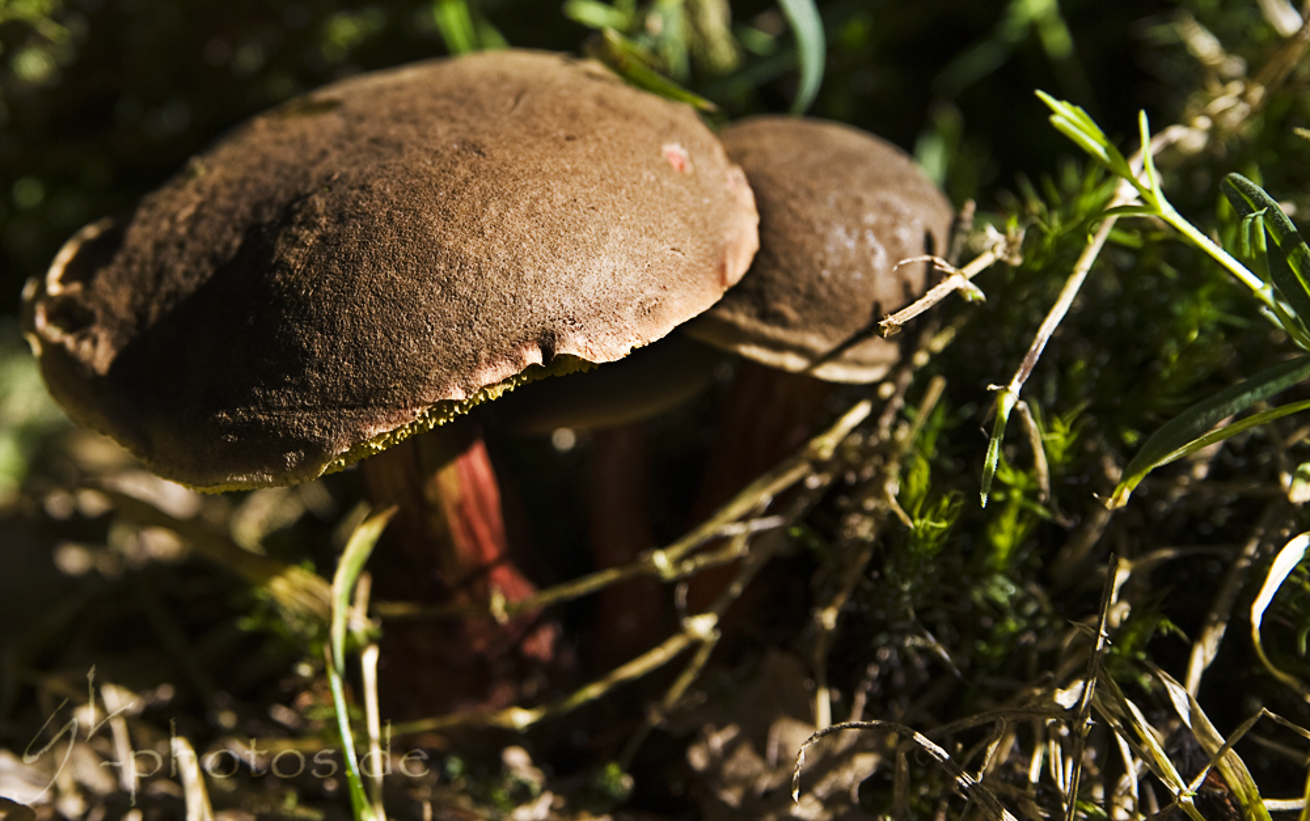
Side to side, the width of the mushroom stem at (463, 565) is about 14 mm.
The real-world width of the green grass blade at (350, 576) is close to 2 mm.
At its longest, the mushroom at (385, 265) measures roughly 58 mm.
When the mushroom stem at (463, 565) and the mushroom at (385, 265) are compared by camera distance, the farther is the mushroom stem.
